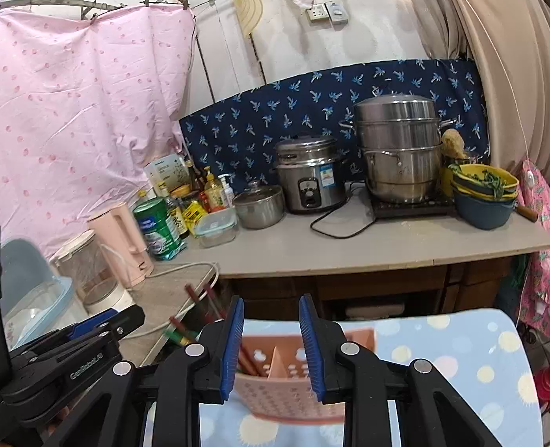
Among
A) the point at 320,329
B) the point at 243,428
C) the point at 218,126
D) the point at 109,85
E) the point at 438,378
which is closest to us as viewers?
the point at 438,378

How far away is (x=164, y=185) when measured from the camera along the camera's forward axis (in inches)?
35.12

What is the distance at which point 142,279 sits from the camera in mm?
653

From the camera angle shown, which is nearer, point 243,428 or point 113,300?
point 243,428

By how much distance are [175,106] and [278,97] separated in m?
0.509

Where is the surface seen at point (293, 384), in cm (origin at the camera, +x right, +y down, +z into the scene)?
(2.1, 16.9, 21.7)

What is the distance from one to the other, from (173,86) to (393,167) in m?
1.030

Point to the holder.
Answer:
(289, 377)

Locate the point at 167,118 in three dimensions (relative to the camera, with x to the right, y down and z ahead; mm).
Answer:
(-491, -496, 976)

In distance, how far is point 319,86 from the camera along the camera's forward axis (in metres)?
0.891

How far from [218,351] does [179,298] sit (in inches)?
20.46

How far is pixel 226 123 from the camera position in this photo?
1070 mm

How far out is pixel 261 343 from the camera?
28.6 cm

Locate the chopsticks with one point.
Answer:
(192, 293)

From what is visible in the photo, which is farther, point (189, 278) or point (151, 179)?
point (151, 179)

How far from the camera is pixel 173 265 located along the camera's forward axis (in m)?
0.704

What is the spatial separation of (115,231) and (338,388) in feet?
2.308

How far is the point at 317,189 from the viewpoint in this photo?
805 millimetres

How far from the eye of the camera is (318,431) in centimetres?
24.7
